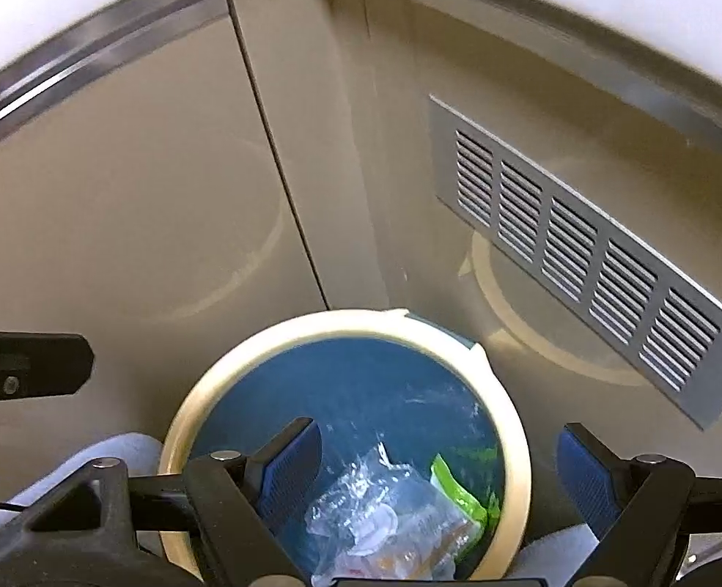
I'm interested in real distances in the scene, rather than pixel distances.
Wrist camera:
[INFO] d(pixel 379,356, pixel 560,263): 21.9 cm.
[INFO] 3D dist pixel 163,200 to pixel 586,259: 27.7 cm.
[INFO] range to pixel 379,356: 46.6 cm.
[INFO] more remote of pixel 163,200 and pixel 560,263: Pixel 163,200.
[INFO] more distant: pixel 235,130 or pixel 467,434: Pixel 467,434.
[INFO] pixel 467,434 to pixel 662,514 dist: 41.0 cm.
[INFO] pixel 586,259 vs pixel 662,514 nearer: Pixel 662,514.
